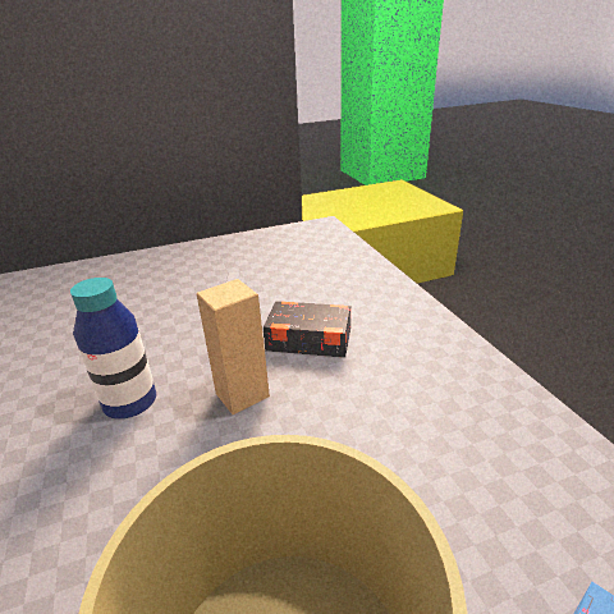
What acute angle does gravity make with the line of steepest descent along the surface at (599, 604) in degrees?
90
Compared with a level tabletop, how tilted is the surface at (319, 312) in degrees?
0
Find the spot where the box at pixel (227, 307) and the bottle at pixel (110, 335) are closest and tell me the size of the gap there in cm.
5.3
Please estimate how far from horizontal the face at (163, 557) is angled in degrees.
88
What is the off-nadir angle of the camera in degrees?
58
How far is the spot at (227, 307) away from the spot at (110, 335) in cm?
9.3
